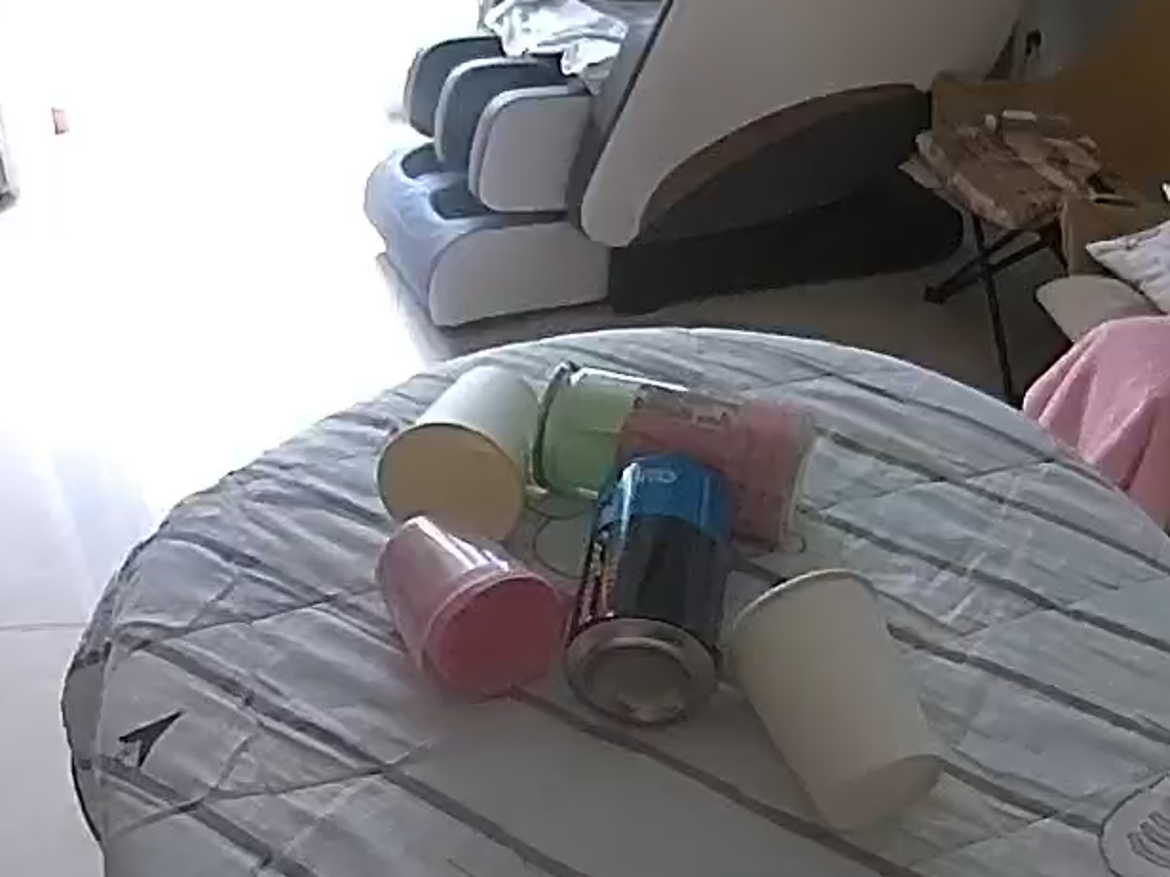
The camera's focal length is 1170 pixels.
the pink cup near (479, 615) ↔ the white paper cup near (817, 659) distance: 14.0 cm
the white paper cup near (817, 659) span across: 6.0 cm
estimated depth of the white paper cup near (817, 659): 44.9 cm
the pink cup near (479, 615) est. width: 6.0 cm
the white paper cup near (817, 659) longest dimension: 10.2 cm
